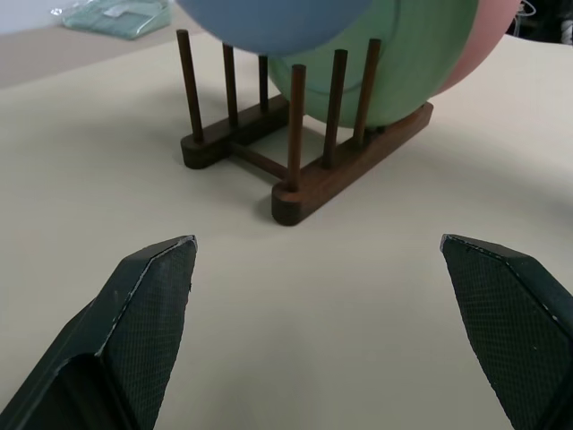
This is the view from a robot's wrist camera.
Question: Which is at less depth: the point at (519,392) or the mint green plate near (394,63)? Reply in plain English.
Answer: The point at (519,392).

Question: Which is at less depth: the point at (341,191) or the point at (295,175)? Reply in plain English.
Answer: The point at (295,175).

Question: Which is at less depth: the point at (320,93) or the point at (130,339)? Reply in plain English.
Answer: The point at (130,339).

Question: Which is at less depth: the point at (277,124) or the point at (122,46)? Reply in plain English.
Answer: The point at (277,124).

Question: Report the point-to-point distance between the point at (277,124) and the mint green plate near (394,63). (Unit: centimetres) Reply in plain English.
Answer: About 12.4 centimeters.

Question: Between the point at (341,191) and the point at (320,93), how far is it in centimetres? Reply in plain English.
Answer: Roughly 7.9 centimeters in a straight line.

